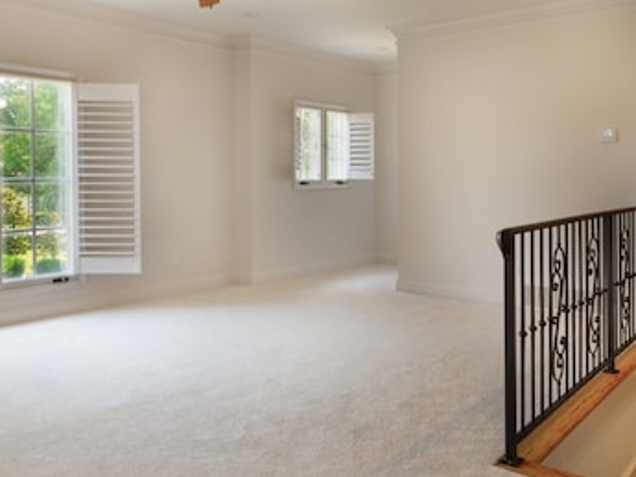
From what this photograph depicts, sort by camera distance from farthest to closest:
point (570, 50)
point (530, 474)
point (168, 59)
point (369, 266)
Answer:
point (369, 266) > point (168, 59) > point (570, 50) > point (530, 474)

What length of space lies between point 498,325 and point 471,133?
1921 mm

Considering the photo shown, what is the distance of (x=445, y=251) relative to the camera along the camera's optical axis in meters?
5.90

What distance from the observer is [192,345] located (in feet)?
14.5

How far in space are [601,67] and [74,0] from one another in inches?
176

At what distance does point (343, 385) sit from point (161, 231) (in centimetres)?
340

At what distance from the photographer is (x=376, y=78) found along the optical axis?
8285mm

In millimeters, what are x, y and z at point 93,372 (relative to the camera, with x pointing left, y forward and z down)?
(1303, 3848, 786)

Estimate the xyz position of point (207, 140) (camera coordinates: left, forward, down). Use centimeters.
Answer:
(113, 661, -103)

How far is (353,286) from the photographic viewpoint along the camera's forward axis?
260 inches

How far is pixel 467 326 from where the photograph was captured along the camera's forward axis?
468 centimetres

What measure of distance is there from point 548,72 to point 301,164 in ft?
10.2

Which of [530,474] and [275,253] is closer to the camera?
[530,474]

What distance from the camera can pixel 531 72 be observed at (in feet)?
17.2

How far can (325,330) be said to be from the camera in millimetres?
4690

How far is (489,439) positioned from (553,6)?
3.86 meters

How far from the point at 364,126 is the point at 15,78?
3.95 m

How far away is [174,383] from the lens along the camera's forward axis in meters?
3.59

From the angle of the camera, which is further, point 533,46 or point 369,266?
point 369,266

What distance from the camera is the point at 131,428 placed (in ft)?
9.78

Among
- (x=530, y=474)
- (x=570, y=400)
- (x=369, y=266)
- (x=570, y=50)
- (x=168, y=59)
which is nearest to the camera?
(x=530, y=474)

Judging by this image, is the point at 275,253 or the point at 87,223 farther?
the point at 275,253

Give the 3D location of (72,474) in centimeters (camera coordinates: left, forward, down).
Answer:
(93, 255, 91)
